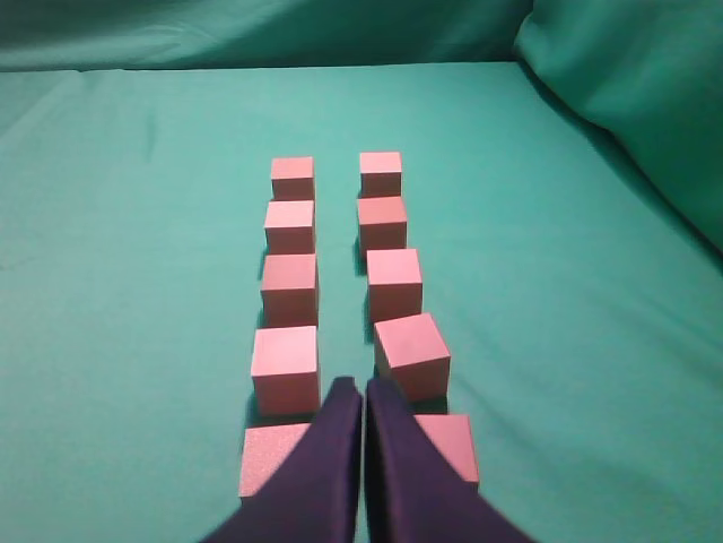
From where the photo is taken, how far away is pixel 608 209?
41.8cm

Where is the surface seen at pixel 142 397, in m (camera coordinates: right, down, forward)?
(-0.106, 0.070, 0.268)

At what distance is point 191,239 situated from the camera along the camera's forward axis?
0.37 m

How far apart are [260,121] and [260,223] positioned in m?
0.18

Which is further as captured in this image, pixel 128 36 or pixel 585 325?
pixel 128 36

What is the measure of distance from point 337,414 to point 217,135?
45.3cm

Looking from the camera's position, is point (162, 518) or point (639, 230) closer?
point (162, 518)

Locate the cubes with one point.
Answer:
[289, 290]

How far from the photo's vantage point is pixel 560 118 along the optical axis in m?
0.55

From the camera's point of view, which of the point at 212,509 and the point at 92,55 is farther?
the point at 92,55

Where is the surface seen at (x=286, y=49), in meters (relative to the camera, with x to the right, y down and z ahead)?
(-0.096, -0.248, 0.685)

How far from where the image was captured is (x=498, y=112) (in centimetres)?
56.3

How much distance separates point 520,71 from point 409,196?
320mm

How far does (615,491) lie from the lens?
9.09 inches

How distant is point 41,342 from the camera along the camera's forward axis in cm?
29.7

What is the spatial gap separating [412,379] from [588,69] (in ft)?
1.29

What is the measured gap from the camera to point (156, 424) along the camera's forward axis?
0.841 ft

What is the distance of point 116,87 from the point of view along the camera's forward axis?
611 millimetres
